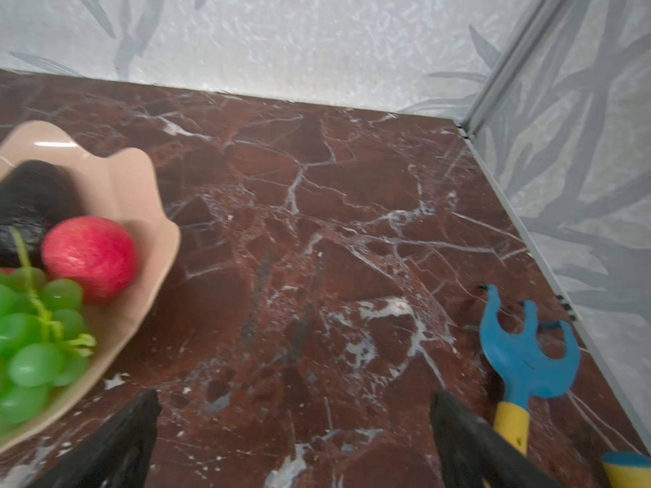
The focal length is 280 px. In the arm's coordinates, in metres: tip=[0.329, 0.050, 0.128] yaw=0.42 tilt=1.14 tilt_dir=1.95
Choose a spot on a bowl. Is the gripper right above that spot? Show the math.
Bowl: at (38, 138)
Spot straight below the gripper: (273, 440)
Gap right in the image ≈ -0.213 m
Gap up in the image ≈ 0.202 m
Image right, in the arm's axes = (cos(yaw), sin(yaw)) = (cos(0.42), sin(0.42)) = (0.913, 0.408)
Image up, in the arm's axes = (-sin(yaw), cos(yaw)) = (-0.408, 0.913)
Move = gap right × image right + gap up × image up = -0.213 × (0.913, 0.408) + 0.202 × (-0.408, 0.913) = (-0.277, 0.098) m
New position = tip + move = (0.329, 0.050) + (-0.277, 0.098) = (0.052, 0.148) m
Length of the move = √((-0.277)² + 0.098²) = 0.294 m
Lined up (within 0.02 m)? 0.294 ≥ 0.02, so no
